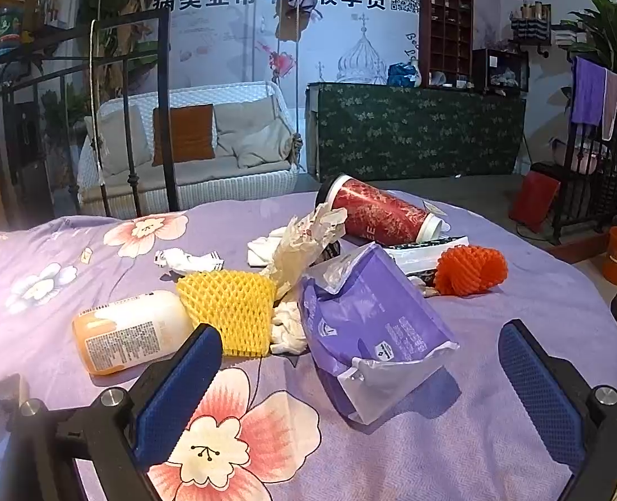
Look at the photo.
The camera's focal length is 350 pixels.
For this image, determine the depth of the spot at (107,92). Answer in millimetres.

The spot at (107,92) sits about 1865 mm away.

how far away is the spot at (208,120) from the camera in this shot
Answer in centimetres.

Close to 182.7 cm.

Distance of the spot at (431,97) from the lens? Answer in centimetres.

235.7 cm.

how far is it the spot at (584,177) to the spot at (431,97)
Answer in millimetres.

Around 1366 mm, point to point.

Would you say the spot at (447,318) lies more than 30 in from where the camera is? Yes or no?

No.

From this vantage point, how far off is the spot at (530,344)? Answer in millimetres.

Approximately 84 mm.

